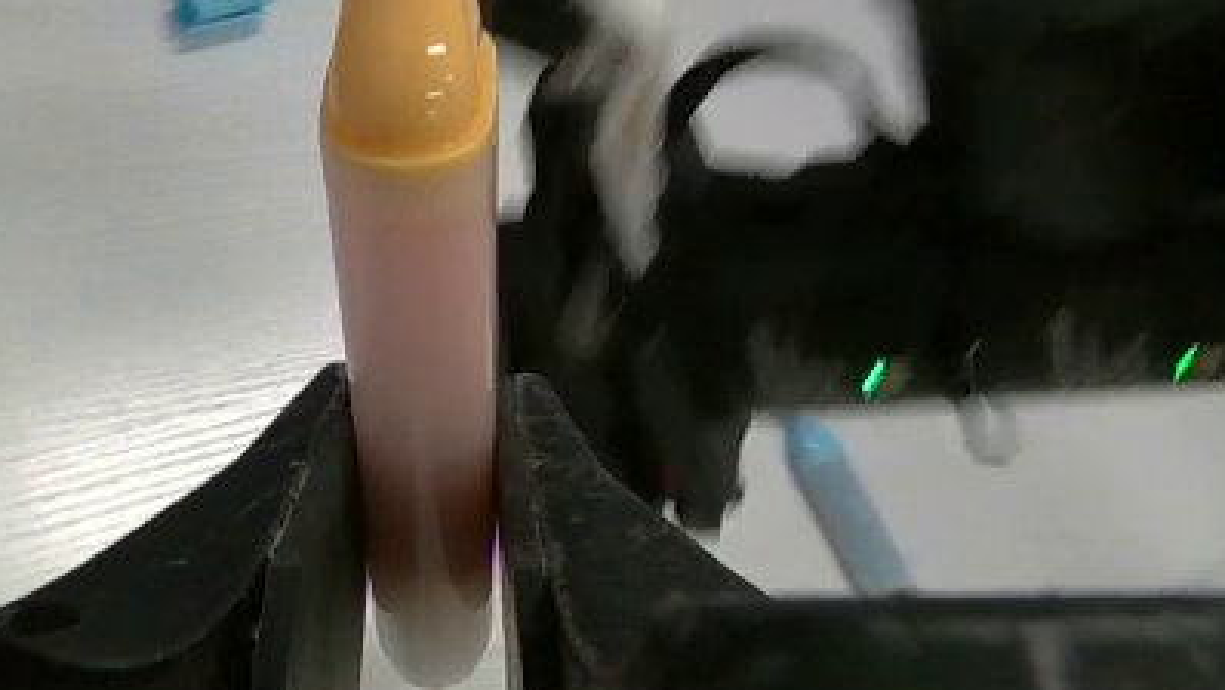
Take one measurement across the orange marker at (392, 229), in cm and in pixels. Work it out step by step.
True span ≈ 1.4 cm
Edges: (333, 229), (494, 229)
Span in pixels = 494 − 333 = 161 px
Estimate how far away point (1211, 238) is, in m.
0.22
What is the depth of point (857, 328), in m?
0.25
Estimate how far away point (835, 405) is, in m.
0.26
